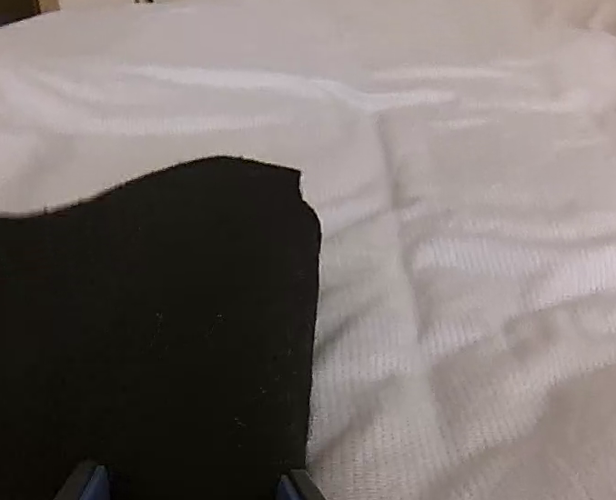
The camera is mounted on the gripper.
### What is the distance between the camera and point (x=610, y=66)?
Around 24.0 in.

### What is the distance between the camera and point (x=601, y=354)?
Around 10.7 in.

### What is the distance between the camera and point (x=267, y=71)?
Around 24.3 in.

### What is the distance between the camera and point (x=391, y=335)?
Around 11.5 in.

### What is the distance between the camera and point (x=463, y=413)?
Around 9.6 in.

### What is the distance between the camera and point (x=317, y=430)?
Around 9.1 in.

